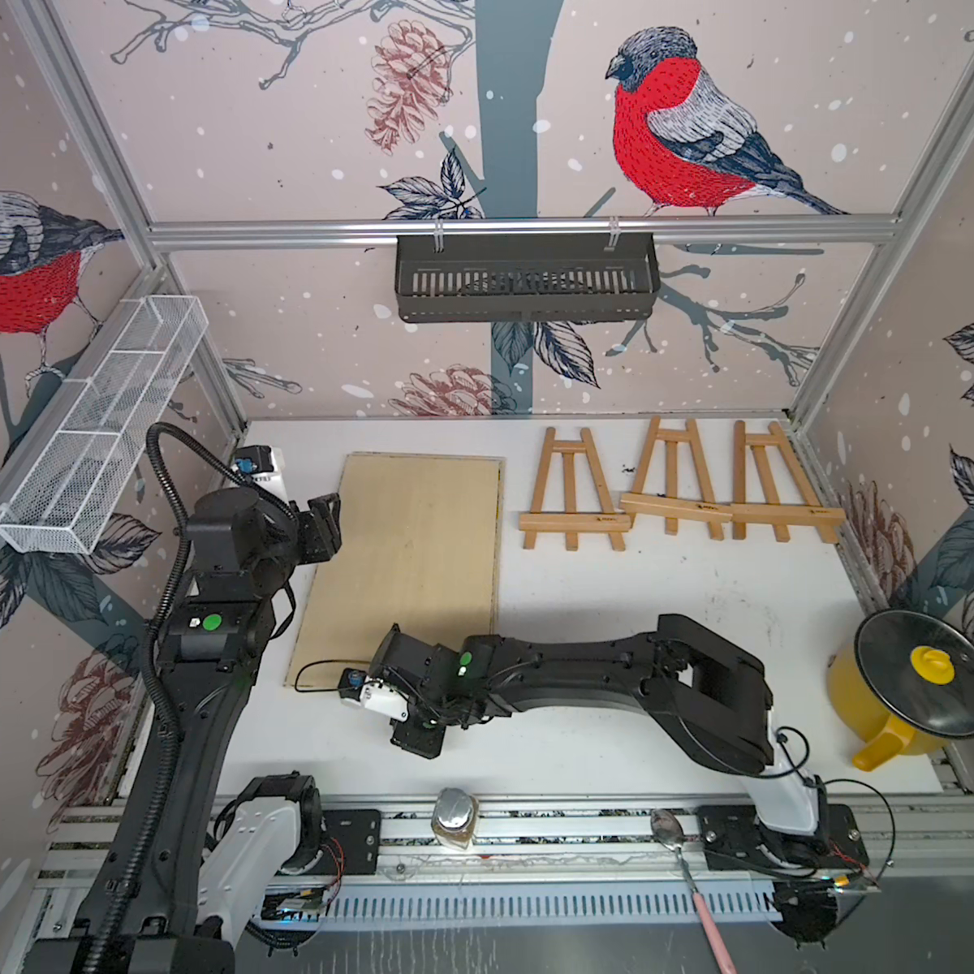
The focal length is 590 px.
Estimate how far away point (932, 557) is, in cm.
88.0
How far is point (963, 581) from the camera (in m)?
0.823
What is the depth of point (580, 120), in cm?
85.6
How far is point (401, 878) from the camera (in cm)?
72.5
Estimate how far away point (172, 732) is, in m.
0.450
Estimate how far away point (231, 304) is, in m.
1.068
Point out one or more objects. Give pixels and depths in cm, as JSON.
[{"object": "white wire mesh basket", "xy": [58, 506], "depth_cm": 70.7}, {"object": "pink handled spoon", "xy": [667, 825], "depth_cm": 76.9}, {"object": "black hanging basket", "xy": [437, 283], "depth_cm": 95.3}]
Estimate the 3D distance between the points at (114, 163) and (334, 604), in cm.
72.3
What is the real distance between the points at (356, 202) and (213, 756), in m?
0.799
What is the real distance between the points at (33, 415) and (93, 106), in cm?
43.2
